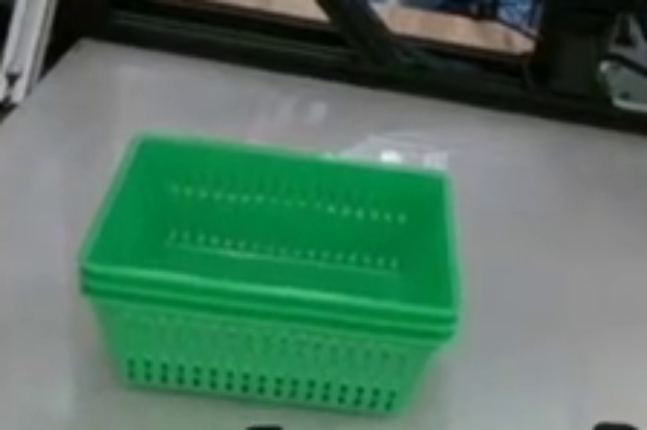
Across, is the green basket bigger than 7.5 cm? Answer in JSON.

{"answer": true}

Depth reading at the green basket? Answer in cm. Answer in JSON.

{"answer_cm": 37.1}

